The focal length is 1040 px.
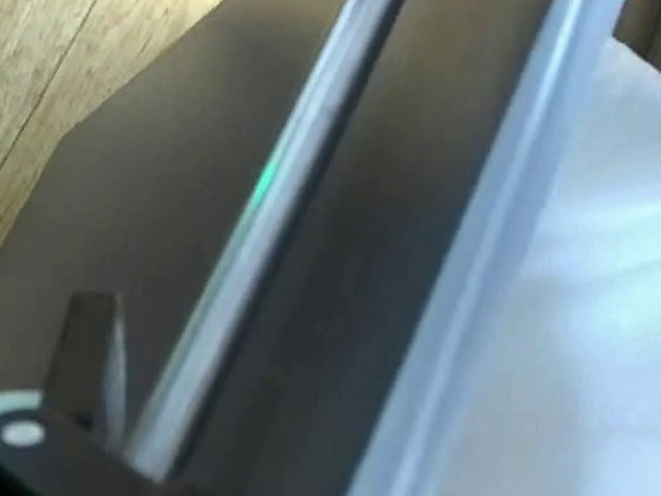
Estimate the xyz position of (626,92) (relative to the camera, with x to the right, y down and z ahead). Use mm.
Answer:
(137, -73, 505)

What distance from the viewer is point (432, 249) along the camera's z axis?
244mm

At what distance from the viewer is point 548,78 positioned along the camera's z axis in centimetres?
25.1

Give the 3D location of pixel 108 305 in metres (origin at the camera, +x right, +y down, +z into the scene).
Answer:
(-0.032, 0.008, 0.147)

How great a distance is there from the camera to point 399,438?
0.733 ft

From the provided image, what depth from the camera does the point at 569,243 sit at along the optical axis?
1.974 feet

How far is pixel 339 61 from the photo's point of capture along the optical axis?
27.4 cm

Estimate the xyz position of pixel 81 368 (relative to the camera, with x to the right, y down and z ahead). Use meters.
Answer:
(-0.032, 0.015, 0.130)

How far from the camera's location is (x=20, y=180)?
1.040m

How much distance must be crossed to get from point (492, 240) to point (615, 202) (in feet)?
1.141

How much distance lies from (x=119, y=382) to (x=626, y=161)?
441 mm

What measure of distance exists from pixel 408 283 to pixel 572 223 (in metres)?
0.366

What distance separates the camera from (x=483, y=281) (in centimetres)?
23.7

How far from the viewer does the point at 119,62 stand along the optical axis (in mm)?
1109

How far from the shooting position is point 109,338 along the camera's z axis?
13.8 cm
